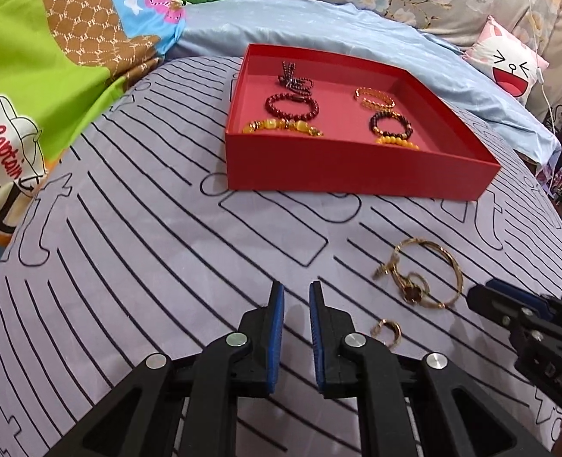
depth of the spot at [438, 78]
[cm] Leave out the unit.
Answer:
45.0
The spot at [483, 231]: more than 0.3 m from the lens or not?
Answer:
no
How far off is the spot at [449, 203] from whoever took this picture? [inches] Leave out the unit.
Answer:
8.3
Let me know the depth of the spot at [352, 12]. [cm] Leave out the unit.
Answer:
82.0
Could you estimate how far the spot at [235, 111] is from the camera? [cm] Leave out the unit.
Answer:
19.1
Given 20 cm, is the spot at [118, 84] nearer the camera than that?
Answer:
no
